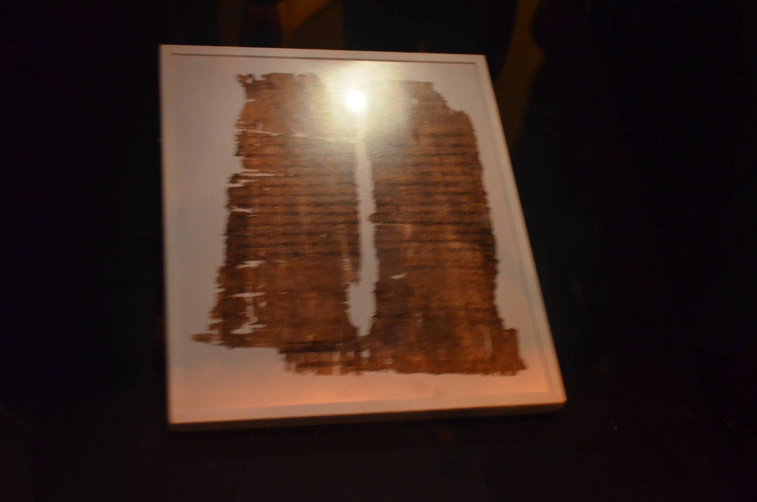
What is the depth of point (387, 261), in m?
0.659
